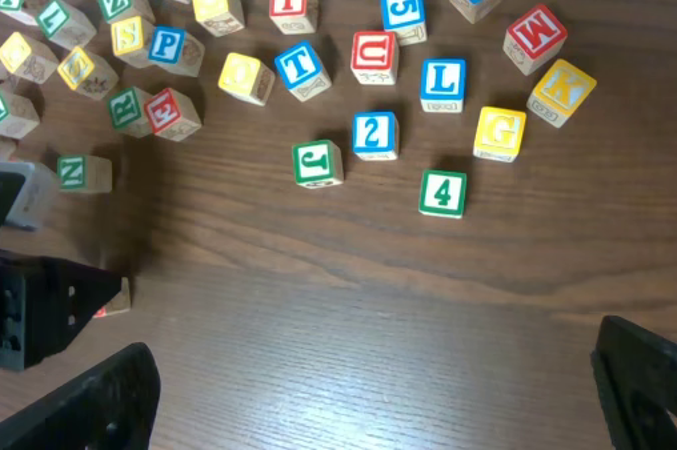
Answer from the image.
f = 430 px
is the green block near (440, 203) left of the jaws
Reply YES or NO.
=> NO
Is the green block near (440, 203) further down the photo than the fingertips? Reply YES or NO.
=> NO
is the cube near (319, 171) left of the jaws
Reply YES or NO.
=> YES
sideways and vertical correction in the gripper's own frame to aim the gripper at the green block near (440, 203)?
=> 5.4 centimetres to the right and 5.0 centimetres down
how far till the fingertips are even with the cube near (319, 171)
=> 23.2 centimetres
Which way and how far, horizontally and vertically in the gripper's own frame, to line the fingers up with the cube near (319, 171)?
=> 3.3 centimetres to the left and 3.7 centimetres down
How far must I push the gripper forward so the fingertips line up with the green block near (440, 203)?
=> 20.4 centimetres
